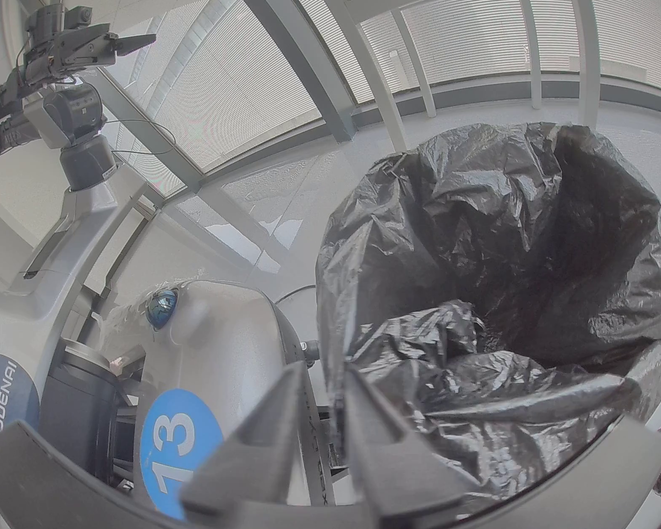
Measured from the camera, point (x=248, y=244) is 692 mm away.
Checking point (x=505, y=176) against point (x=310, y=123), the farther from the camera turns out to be point (x=310, y=123).
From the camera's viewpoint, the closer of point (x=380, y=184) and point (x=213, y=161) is point (x=380, y=184).
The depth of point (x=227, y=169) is 1230 mm.
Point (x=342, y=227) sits 113 mm from the camera.
